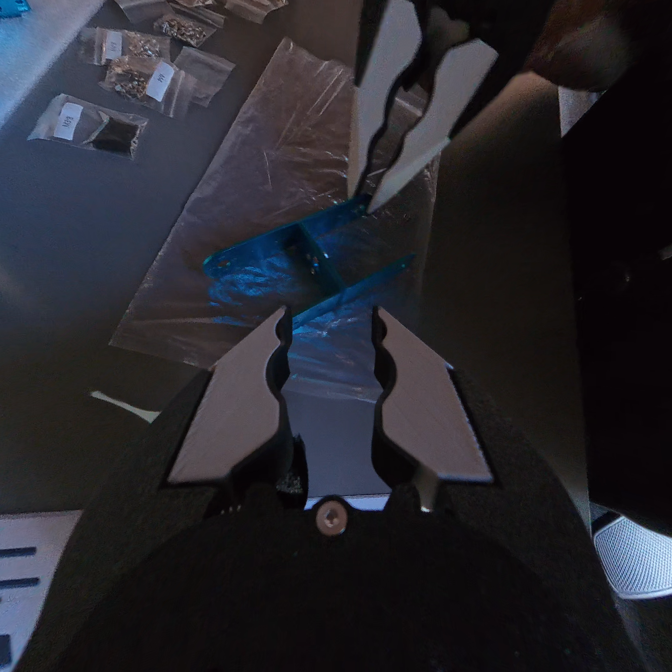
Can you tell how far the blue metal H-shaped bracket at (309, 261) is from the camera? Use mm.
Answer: I'd estimate 197 mm.
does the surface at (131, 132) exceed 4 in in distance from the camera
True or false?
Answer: true
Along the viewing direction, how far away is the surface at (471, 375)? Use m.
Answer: Maybe 0.202 m.
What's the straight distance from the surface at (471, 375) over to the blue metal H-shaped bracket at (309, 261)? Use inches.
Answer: Looks like 5.5 in.
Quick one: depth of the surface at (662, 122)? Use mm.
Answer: Close to 213 mm.
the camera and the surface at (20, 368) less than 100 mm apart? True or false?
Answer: false
